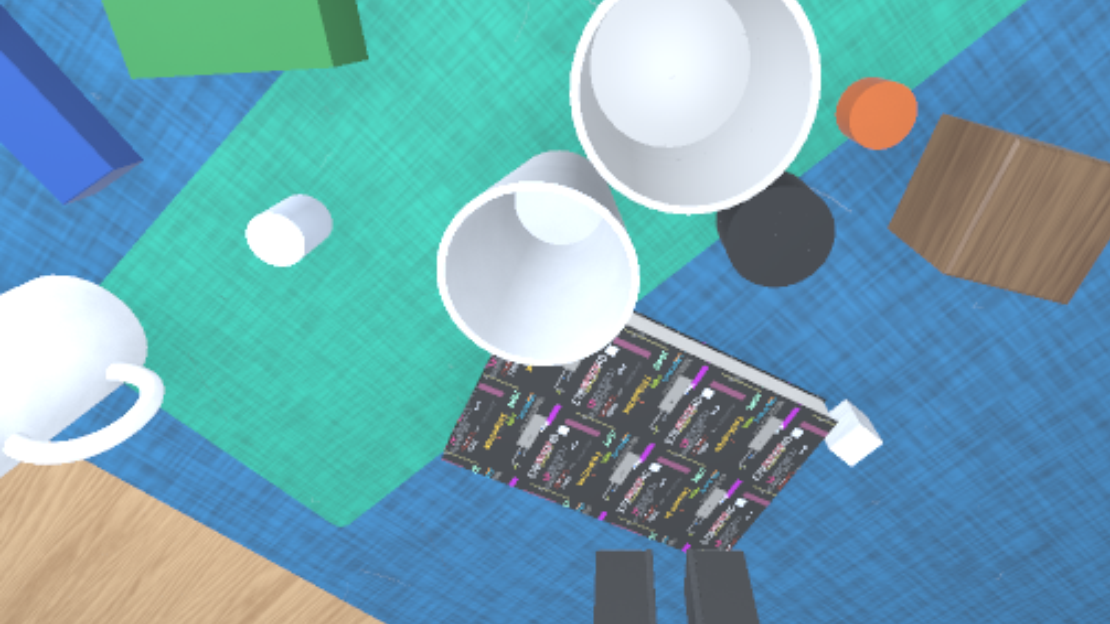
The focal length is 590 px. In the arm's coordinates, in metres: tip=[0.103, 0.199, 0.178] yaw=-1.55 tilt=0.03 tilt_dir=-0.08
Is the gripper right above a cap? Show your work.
Cap: at (777, 232)
Where the gripper would land: (634, 214)
Offset right in the image ≈ 0.067 m
Offset up in the image ≈ 0.002 m
Image right, in the arm's axes = (cos(yaw), sin(yaw)) = (cos(-1.55), sin(-1.55)) = (0.021, -1.000)
Image up, in the arm's axes = (-sin(yaw), cos(yaw)) = (1.000, 0.021)
Move = offset right * image right + offset up * image up = 0.067 * (0.021, -1.000) + 0.002 * (1.000, 0.021) = (0.003, -0.067) m
Target = tip + move = (0.103, 0.199) + (0.003, -0.067) = (0.106, 0.132) m
Distance to move = sqrt(0.003^2 + (-0.067)^2) = 0.067 m
Lined up (within 0.02 m)? 0.067 >= 0.02, so no
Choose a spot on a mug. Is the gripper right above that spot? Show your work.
Mug: at (702, 69)
Where the gripper would land: (634, 214)
Offset right in the image ≈ 0.031 m
Offset up in the image ≈ 0.072 m
Image right, in the arm's axes = (cos(yaw), sin(yaw)) = (cos(-1.55), sin(-1.55)) = (0.021, -1.000)
Image up, in the arm's axes = (-sin(yaw), cos(yaw)) = (1.000, 0.021)
Move = offset right * image right + offset up * image up = 0.031 * (0.021, -1.000) + 0.072 * (1.000, 0.021) = (0.073, -0.029) m
Target = tip + move = (0.103, 0.199) + (0.073, -0.029) = (0.176, 0.170) m
Distance to move = sqrt(0.073^2 + (-0.029)^2) = 0.079 m
Lined up (within 0.02 m)? 0.079 >= 0.02, so no
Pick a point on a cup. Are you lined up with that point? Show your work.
Cup: at (541, 263)
Where the gripper would land: (634, 214)
Offset right in the image ≈ -0.047 m
Offset up in the image ≈ -0.016 m
Image right, in the arm's axes = (cos(yaw), sin(yaw)) = (cos(-1.55), sin(-1.55)) = (0.021, -1.000)
Image up, in the arm's axes = (-sin(yaw), cos(yaw)) = (1.000, 0.021)
Move = offset right * image right + offset up * image up = -0.047 * (0.021, -1.000) + (-0.016) * (1.000, 0.021) = (-0.017, 0.047) m
Target = tip + move = (0.103, 0.199) + (-0.017, 0.047) = (0.086, 0.246) m
Distance to move = sqrt((-0.017)^2 + 0.047^2) = 0.050 m
Lined up (within 0.02 m)? 0.050 >= 0.02, so no
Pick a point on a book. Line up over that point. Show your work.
Book: at (645, 435)
Where the gripper would land: (634, 214)
Offset right in the image ≈ 0.006 m
Offset up in the image ≈ -0.127 m
Image right, in the arm's axes = (cos(yaw), sin(yaw)) = (cos(-1.55), sin(-1.55)) = (0.021, -1.000)
Image up, in the arm's axes = (-sin(yaw), cos(yaw)) = (1.000, 0.021)
Move = offset right * image right + offset up * image up = 0.006 * (0.021, -1.000) + (-0.127) * (1.000, 0.021) = (-0.127, -0.009) m
Target = tip + move = (0.103, 0.199) + (-0.127, -0.009) = (-0.024, 0.190) m
Distance to move = sqrt((-0.127)^2 + (-0.009)^2) = 0.127 m
Lined up before moving (within 0.02 m)? 0.127 >= 0.02, so no
